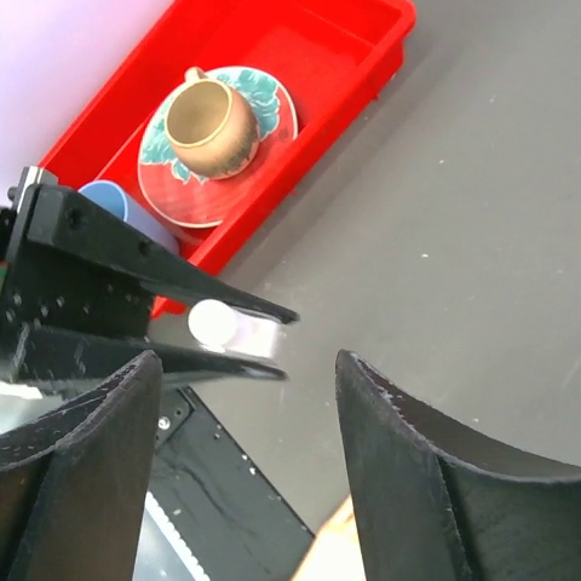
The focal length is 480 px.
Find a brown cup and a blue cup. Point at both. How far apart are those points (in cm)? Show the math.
Brown cup: at (230, 136), depth ≈ 50.4 cm
Blue cup: at (104, 193), depth ≈ 51.5 cm
Offset in the image plane ≈ 15.0 cm
Depth offset = 51.5 - 50.4 = 1.1 cm
Total distance = √(offset in the image plane² + depth offset²) = √(15.0² + 1.1²) = 15.0 cm
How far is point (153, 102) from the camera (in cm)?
65.8
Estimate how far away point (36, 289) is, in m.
0.173
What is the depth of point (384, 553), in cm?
9.0
